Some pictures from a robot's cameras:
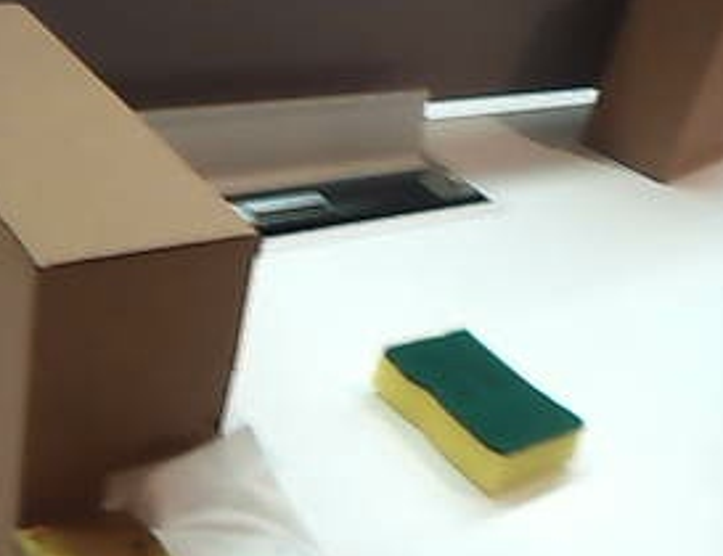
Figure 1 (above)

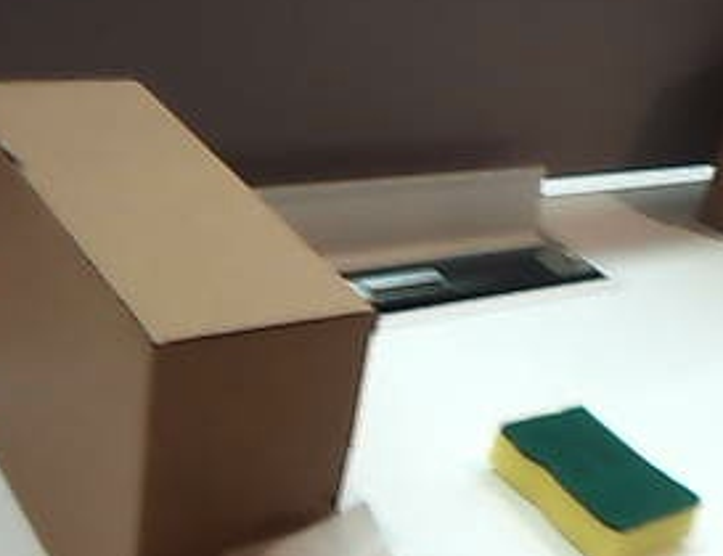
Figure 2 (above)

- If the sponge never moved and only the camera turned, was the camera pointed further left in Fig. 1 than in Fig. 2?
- No
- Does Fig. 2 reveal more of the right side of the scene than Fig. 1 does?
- No
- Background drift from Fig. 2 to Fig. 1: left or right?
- Left
